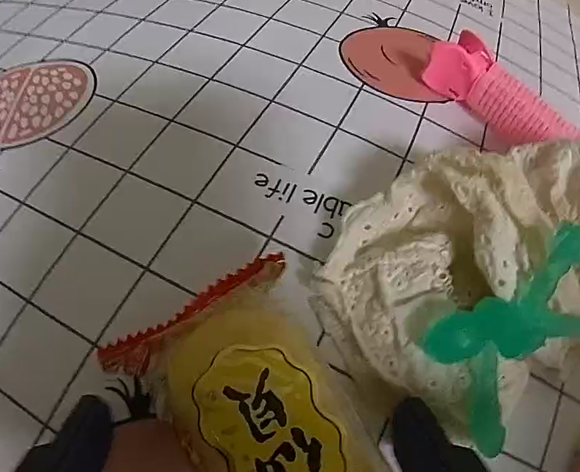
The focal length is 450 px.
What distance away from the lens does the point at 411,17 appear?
0.229m

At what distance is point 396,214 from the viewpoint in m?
0.132

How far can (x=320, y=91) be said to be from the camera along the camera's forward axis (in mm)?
186

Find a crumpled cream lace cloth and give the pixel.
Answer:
(485,252)

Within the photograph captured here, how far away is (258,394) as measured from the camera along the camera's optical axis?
0.097 metres

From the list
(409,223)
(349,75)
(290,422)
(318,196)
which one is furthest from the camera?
(349,75)

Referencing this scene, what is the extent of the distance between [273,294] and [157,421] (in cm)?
5.1

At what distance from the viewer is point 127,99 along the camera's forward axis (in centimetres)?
17.5

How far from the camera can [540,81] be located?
0.219 m

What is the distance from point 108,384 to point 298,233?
7.7 centimetres

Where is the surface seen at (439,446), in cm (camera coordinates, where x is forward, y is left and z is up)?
(8.3, -3.2, -4.3)

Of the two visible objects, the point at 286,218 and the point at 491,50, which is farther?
the point at 491,50

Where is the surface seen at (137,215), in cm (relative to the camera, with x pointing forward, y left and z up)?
(14.7, 5.1, 0.8)

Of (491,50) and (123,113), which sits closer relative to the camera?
(123,113)

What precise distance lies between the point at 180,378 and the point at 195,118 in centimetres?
10.7

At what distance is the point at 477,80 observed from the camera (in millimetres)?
178

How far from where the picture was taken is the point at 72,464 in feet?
0.247

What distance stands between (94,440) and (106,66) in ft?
0.538

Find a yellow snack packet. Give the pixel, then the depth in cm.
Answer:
(280,456), 9.2 cm
